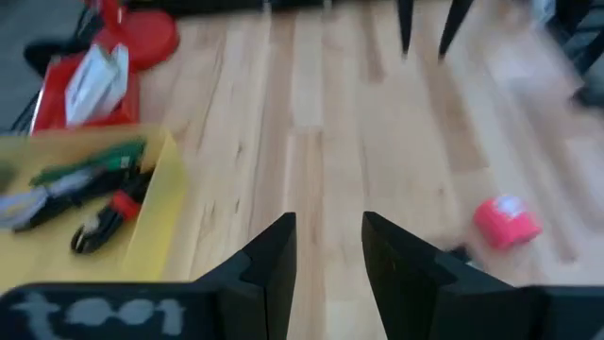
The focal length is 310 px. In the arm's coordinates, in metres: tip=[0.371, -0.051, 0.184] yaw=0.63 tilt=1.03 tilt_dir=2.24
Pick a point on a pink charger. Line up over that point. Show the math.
Pink charger: at (506, 223)
Where the gripper would land: (335, 336)
Offset right in the image ≈ 0.151 m
Offset up in the image ≈ 0.075 m
Image right, in the arm's axes = (cos(yaw), sin(yaw)) = (cos(0.63), sin(0.63)) = (0.808, 0.589)
Image up, in the arm's axes = (-sin(yaw), cos(yaw)) = (-0.589, 0.808)
Move = offset right * image right + offset up * image up = 0.151 * (0.808, 0.589) + 0.075 * (-0.589, 0.808) = (0.078, 0.150) m
Goal = tip + move = (0.371, -0.051) + (0.078, 0.150) = (0.449, 0.099) m
Length of the move = sqrt(0.078^2 + 0.150^2) = 0.169 m
Lined up to begin with (within 0.02 m)? 0.169 >= 0.02, so no
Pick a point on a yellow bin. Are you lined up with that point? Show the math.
Yellow bin: at (39, 260)
Where the gripper would land: (335, 336)
Offset right in the image ≈ -0.307 m
Offset up in the image ≈ 0.076 m
Image right, in the arm's axes = (cos(yaw), sin(yaw)) = (cos(0.63), sin(0.63)) = (0.808, 0.589)
Image up, in the arm's axes = (-sin(yaw), cos(yaw)) = (-0.589, 0.808)
Move = offset right * image right + offset up * image up = -0.307 * (0.808, 0.589) + 0.076 * (-0.589, 0.808) = (-0.293, -0.119) m
Goal = tip + move = (0.371, -0.051) + (-0.293, -0.119) = (0.078, -0.170) m
Length of the move = sqrt((-0.293)^2 + (-0.119)^2) = 0.316 m
Lined up (within 0.02 m)? 0.316 >= 0.02, so no
